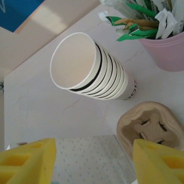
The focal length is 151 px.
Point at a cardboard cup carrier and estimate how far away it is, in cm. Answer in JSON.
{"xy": [150, 127], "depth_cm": 29.8}
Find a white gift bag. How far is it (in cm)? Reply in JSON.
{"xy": [86, 157], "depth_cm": 26.0}
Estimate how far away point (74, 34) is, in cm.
22.8
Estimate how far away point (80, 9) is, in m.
0.504
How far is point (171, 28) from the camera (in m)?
0.164
